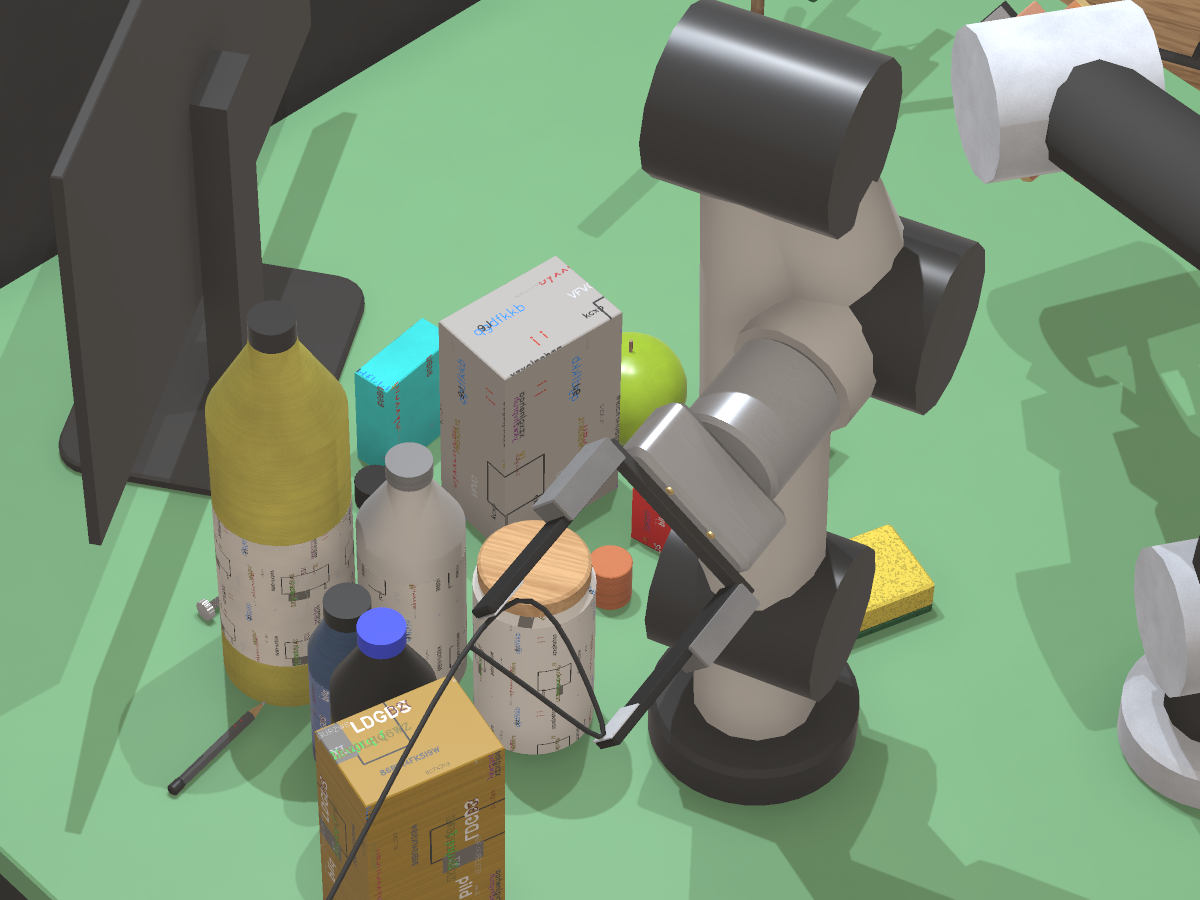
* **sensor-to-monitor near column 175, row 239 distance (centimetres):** 275
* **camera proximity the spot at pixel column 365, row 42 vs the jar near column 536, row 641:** jar near column 536, row 641
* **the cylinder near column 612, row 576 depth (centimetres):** 278
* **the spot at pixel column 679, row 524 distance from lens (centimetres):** 232
